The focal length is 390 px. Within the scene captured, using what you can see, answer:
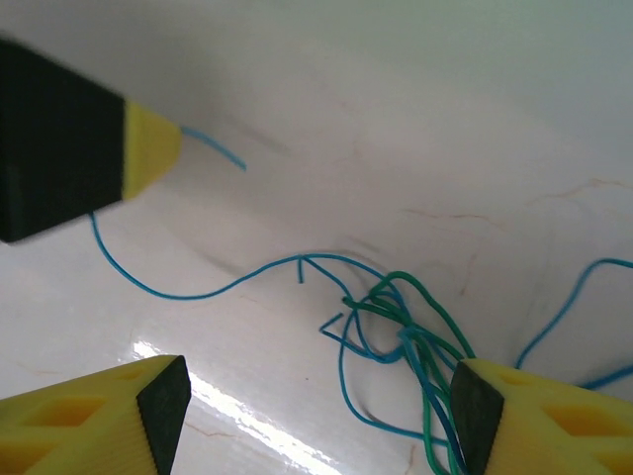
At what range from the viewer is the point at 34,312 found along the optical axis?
0.686ft

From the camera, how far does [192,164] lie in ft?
0.673

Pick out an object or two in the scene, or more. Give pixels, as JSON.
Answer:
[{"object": "cables", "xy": [406, 337]}]

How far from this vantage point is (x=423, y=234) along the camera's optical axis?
0.590ft

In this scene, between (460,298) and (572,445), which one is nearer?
(572,445)

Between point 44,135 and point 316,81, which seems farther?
point 316,81

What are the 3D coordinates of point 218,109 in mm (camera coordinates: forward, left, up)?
(207, 52, 68)

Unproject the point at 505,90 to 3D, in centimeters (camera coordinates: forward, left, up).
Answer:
(18.2, -9.1, 7.0)

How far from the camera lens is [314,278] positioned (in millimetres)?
186

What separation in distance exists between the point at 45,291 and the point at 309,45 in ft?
0.636

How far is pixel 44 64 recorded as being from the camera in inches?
4.14

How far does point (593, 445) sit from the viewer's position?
0.192 ft

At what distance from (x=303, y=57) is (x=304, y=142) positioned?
0.154ft

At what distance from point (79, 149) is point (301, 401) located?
0.446 feet

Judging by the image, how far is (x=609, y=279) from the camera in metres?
0.164

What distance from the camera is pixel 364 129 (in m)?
0.192

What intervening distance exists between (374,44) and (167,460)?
0.196 metres

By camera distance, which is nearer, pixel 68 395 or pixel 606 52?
pixel 68 395
